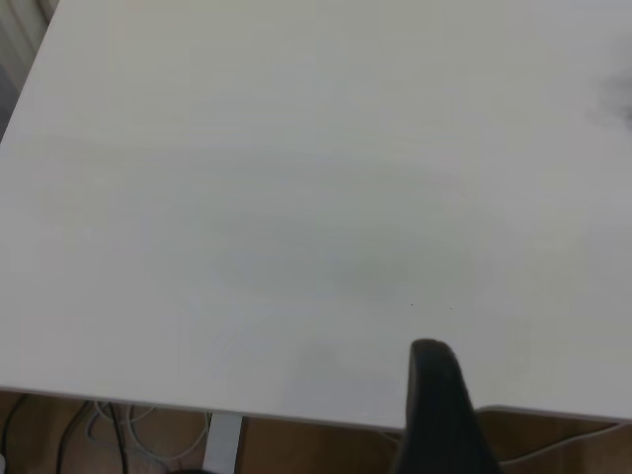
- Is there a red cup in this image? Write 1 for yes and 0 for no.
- 0
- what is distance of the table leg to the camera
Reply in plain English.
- Close to 141.2cm.
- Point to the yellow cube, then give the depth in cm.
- I can't answer that: there isn't a yellow cube in the photo.
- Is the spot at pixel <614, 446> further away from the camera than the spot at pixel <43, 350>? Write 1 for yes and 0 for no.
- 1
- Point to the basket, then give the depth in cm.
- I can't spot any basket.
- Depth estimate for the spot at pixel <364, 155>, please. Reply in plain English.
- The camera is 56.4cm from the spot at pixel <364, 155>.
